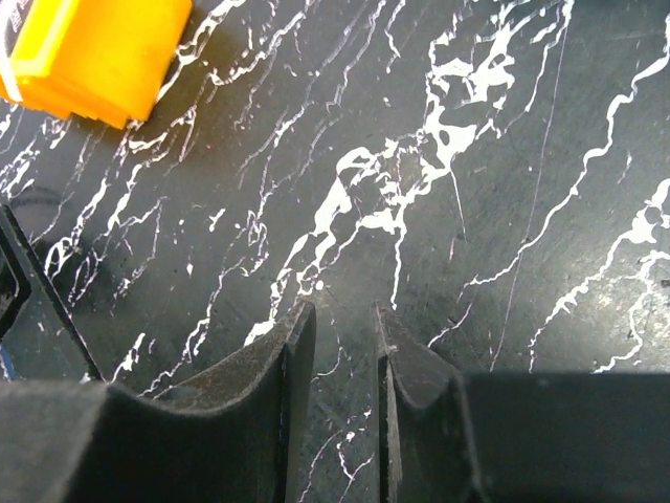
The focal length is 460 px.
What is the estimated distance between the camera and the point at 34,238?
15.70 inches

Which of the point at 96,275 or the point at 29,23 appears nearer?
the point at 96,275

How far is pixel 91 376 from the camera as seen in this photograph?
1.038ft

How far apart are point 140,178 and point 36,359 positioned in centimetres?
16.3

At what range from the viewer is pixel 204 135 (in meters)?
0.311

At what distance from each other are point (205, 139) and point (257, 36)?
0.254ft

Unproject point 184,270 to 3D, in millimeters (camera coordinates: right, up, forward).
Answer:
(-93, -12, 288)

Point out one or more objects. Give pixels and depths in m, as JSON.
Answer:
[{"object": "worktop", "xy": [546, 210], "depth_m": 0.181}]

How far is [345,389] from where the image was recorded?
21.0 cm

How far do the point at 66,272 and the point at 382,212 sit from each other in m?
0.269

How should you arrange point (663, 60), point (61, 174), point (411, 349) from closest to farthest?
point (411, 349)
point (663, 60)
point (61, 174)

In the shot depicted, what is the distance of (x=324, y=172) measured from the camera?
248mm

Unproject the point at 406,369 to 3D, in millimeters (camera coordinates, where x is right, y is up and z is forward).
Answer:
(14, -22, 86)

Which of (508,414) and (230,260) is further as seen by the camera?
(230,260)

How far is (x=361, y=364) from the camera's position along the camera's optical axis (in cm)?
20.8

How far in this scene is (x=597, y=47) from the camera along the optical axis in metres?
0.186

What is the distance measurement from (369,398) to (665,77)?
0.180 m

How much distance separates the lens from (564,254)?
174mm
